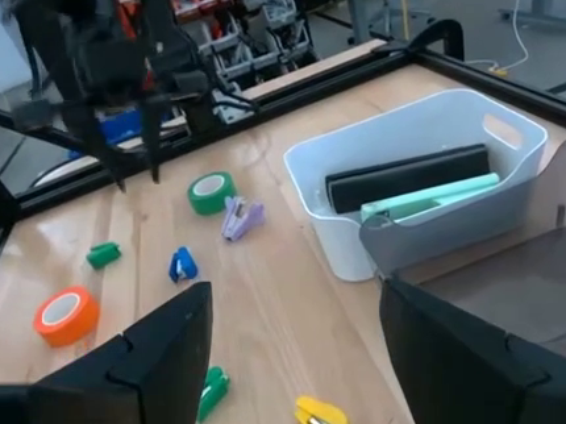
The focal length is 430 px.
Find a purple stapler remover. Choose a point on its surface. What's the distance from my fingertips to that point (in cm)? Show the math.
Where the fingertips would meet: at (296, 296), depth ≈ 10.9 cm
Purple stapler remover: at (241, 217), depth ≈ 47.9 cm
Ahead = object depth - fingertip depth = 47.9 - 10.9 = 37.0 cm
Right of the fingertips ≈ -2.5 cm
Down from the fingertips ≈ -2.5 cm
Total distance = sqrt(ahead^2 + right^2 + down^2) = sqrt(37.0^2 + (-2.5)^2 + (-2.5)^2) = 37.2 cm
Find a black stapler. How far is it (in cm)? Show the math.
Pixel: (407, 177)
Edges: (329, 196), (489, 162)
Size in pixels = sqrt((489 - 329)^2 + (196 - 162)^2) = 164 px
True size ≈ 14.6 cm
Depth = focal length * true size / size in pixels = 430 * 14.6 / 164 = 38.3 cm
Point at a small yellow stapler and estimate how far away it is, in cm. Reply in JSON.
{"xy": [321, 423], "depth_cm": 27.2}
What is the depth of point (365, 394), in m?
0.291
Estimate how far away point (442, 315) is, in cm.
8.3
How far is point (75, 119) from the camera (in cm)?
37.8
